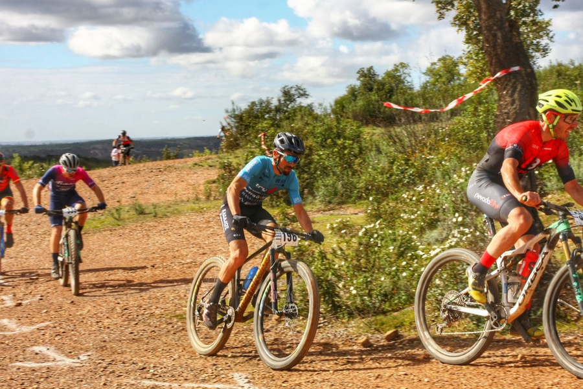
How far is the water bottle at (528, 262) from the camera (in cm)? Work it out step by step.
Edge pixels: (535, 250), (521, 277)
True size: about 23.0 cm
Apparent size = sqrt((535 - 521)^2 + (277 - 250)^2) = 30 px
Focal length: about 620 px
Distance from the camera = focal length * true size / apparent size = 620 * 23.0 / 30 = 475.3 cm
